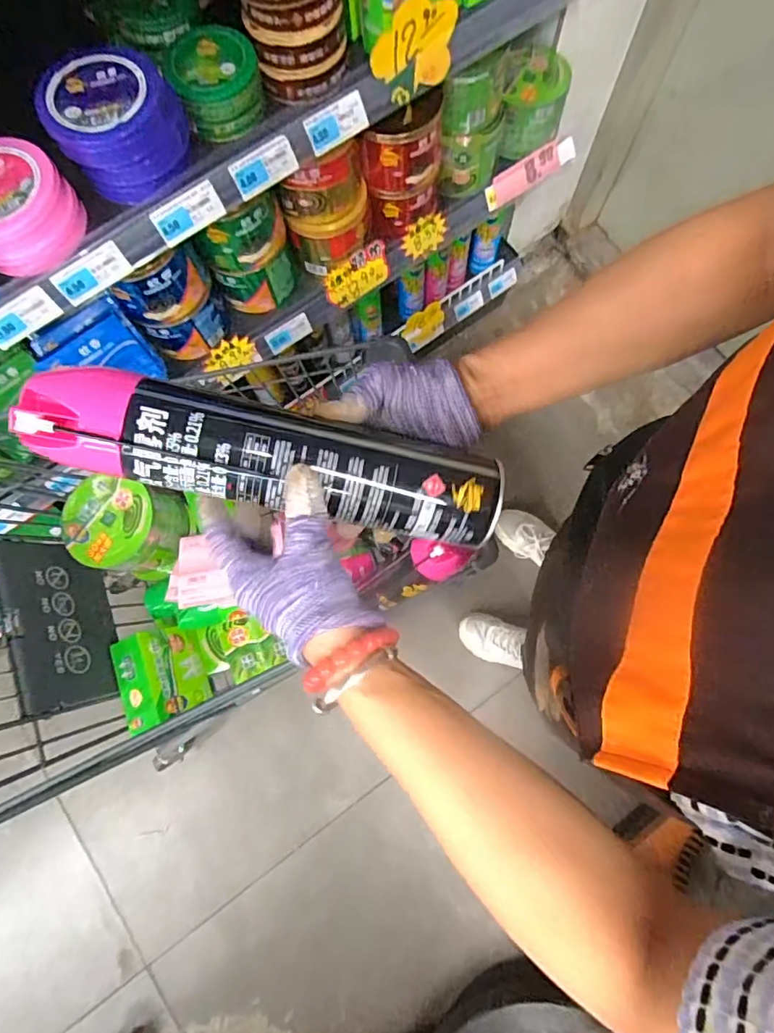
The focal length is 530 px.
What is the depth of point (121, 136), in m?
0.52
